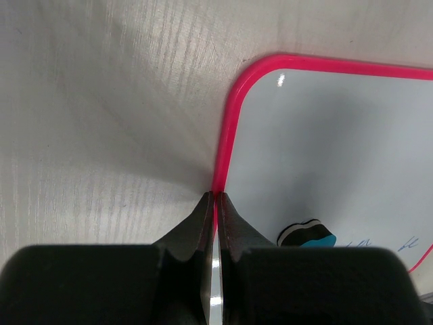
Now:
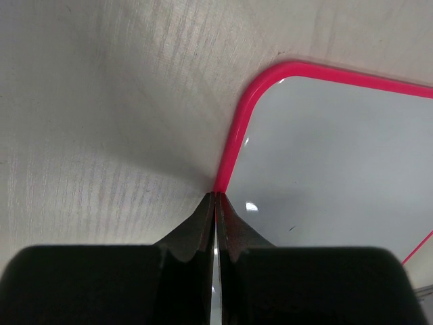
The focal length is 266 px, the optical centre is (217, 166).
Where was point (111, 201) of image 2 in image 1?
[87, 217]
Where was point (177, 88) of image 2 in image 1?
[141, 102]
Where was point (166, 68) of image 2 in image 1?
[128, 83]
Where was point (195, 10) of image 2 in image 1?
[150, 24]
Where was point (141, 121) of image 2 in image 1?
[108, 136]
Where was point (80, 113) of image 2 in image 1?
[44, 132]
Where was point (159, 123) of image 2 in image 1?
[127, 137]
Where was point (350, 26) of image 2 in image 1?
[316, 29]
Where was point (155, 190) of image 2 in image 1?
[132, 204]
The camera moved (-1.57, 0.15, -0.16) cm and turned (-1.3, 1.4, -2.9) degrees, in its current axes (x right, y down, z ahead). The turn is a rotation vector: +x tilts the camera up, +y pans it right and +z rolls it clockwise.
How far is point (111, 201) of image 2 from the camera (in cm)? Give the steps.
Match in image 1: (87, 217)
Lens distortion: small
With the camera's turn undone = (87, 217) rotated by (1.3, -1.4, 2.9) degrees = (77, 205)
Parallax in x = 77 - 111 = -34 px
Pixels from centre = 77 - 217 = -140 px
Depth = (focal length * move right - pixels from centre * move ahead) / parallax = (266 * (-1.57) - (-140) * (-0.16)) / (-34) = (-417.62 - 22.4) / (-34) = -440.02 / (-34) = 12.9 cm
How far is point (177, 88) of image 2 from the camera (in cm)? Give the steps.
Match in image 1: (141, 102)
Lens distortion: small
With the camera's turn undone = (141, 102) rotated by (1.3, -1.4, 2.9) degrees = (137, 91)
Parallax in x = 137 - 177 = -40 px
Pixels from centre = 137 - 217 = -80 px
Depth = (focal length * move right - pixels from centre * move ahead) / parallax = (266 * (-1.57) - (-80) * (-0.16)) / (-40) = (-417.62 - 12.8) / (-40) = -430.42 / (-40) = 10.8 cm
